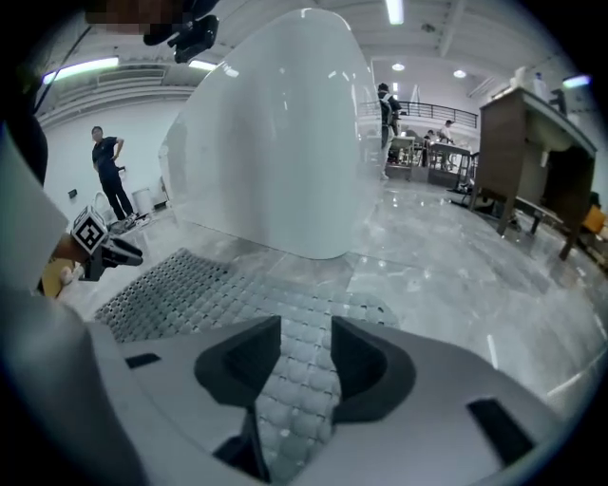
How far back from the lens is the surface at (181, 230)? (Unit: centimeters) around 64.3 cm
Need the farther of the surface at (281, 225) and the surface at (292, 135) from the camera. the surface at (281, 225)
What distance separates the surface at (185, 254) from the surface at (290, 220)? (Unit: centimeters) around 36.9 cm
